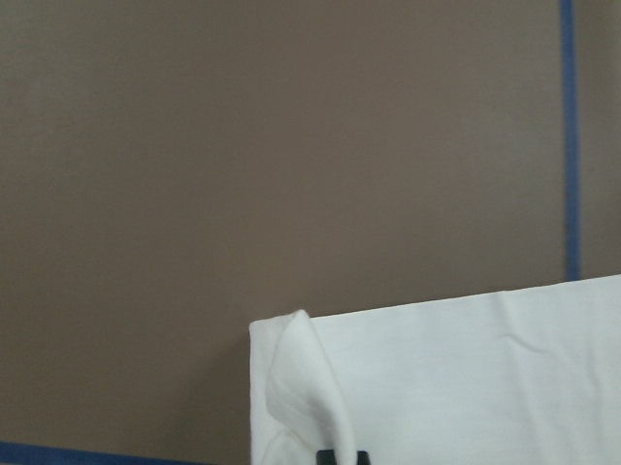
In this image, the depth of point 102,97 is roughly 28.4 centimetres.
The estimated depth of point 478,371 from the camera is 26.5 centimetres.
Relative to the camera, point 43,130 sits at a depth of 27.4 centimetres.
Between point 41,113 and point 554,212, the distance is 33.2 centimetres.
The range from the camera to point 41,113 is 27.7 centimetres.
